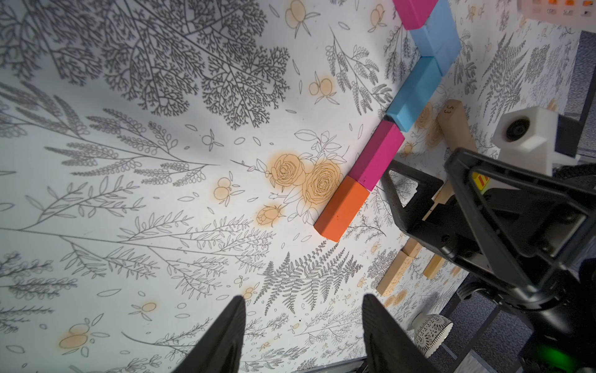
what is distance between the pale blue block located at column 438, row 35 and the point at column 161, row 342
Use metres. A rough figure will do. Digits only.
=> 0.34
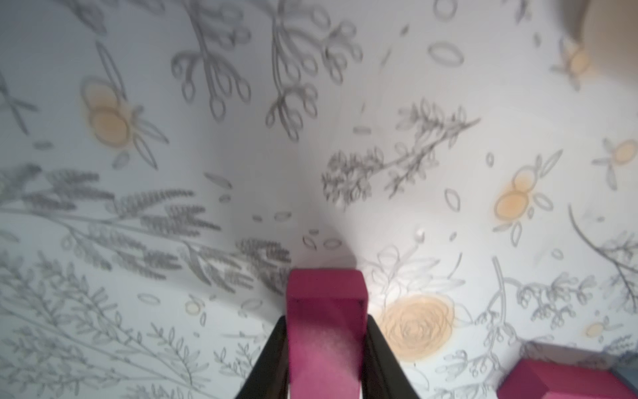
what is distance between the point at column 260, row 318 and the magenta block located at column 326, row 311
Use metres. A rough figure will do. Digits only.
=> 0.04
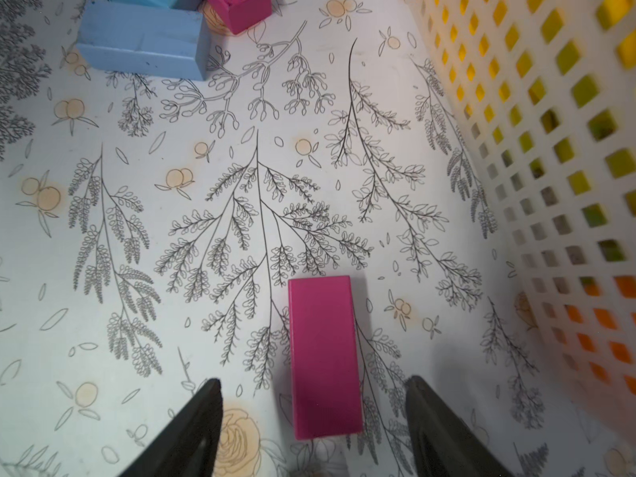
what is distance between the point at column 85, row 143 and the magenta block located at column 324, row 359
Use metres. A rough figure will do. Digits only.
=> 0.16
